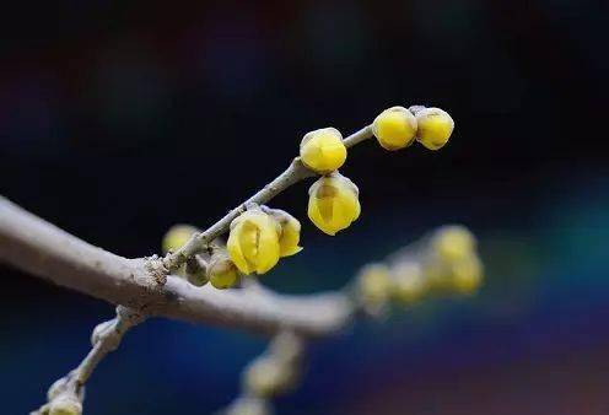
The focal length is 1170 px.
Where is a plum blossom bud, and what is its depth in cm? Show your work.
Location: (254, 242)
Edge pixels: (253, 271), (254, 208)
Size in the image = sqrt((254 - 253)^2 + (271 - 208)^2) = 63 px
Physical size: about 1.2 cm
Distance = focal length * physical size / size in the image = 1170 * 1.2 / 63 = 22.3 cm
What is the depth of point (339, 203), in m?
0.22
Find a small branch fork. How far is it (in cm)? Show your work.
Location: (257, 199)
Edge pixels: (163, 263), (370, 125)
Size in the image = sqrt((370 - 163)^2 + (263 - 125)^2) = 249 px
Physical size: about 4.6 cm
Distance = focal length * physical size / size in the image = 1170 * 4.6 / 249 = 21.6 cm
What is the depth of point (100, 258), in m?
0.20
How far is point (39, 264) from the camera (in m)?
0.18
